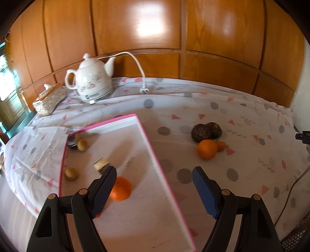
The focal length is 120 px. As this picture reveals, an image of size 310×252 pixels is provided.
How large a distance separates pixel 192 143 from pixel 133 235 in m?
0.214

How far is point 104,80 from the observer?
379mm

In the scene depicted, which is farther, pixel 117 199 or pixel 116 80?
pixel 116 80

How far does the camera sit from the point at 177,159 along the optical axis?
22.5 cm

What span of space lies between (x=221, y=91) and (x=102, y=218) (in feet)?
1.781

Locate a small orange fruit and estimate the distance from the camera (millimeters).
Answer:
(221, 146), 226 millimeters

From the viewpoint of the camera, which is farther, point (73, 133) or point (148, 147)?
point (73, 133)

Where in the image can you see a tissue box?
(48, 99)

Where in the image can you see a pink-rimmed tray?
[147, 139]

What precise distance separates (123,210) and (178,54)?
519 millimetres

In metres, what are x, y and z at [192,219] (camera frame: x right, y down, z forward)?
(0.059, 0.130, 0.144)

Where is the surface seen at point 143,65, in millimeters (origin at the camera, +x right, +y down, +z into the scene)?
(-44, -293, 440)

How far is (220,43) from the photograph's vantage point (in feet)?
1.002

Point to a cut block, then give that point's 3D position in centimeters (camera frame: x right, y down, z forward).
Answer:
(101, 164), at (-8.7, 4.9, 18.2)

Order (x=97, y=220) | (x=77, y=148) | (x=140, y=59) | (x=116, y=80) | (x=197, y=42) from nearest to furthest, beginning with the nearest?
(x=97, y=220)
(x=77, y=148)
(x=197, y=42)
(x=140, y=59)
(x=116, y=80)

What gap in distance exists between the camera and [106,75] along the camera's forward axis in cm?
38.1

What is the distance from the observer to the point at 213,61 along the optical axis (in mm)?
372

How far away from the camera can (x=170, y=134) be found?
0.272m

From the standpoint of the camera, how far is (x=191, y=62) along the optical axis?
399mm

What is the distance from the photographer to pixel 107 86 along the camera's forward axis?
409 millimetres

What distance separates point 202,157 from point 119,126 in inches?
8.00

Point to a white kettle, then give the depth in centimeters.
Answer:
(92,83), 35.4 centimeters
